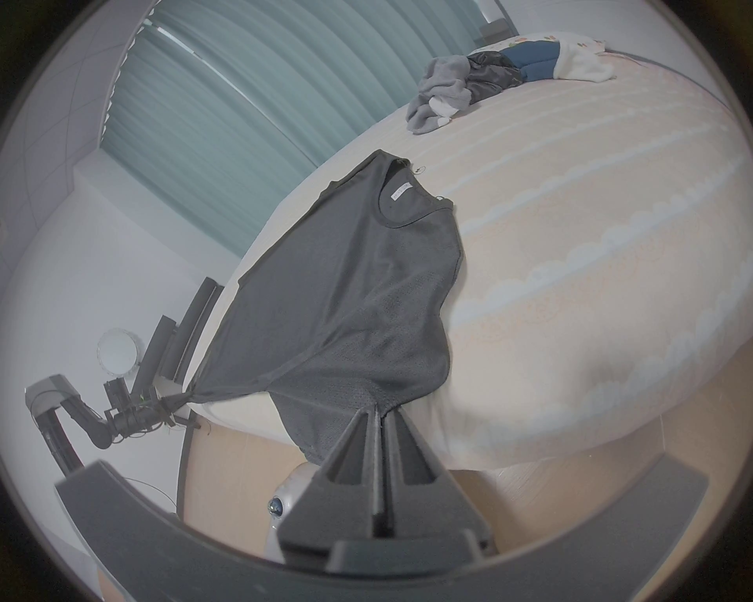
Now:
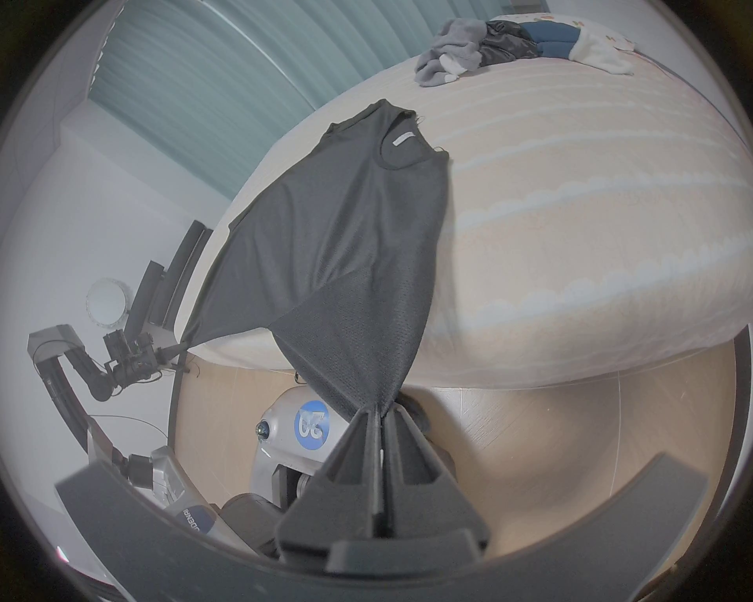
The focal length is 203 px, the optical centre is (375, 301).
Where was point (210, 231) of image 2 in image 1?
[221, 287]
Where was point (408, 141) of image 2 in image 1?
[407, 193]
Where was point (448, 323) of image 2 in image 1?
[490, 437]
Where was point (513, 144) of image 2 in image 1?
[531, 186]
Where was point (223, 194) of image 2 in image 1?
[233, 252]
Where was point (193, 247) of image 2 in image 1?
[205, 303]
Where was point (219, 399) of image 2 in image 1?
[231, 460]
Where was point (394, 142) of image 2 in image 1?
[393, 196]
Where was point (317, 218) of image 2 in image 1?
[319, 293]
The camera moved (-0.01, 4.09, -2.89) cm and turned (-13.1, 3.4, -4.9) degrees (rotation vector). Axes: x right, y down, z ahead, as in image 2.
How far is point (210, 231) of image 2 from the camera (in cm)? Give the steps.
Same point in image 1: (221, 287)
Lens distortion: too large to triangulate
Depth by eye ≈ 189.0 cm
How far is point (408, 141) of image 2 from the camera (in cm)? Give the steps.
Same point in image 1: (407, 193)
Lens distortion: too large to triangulate
Depth by eye ≈ 23.2 cm
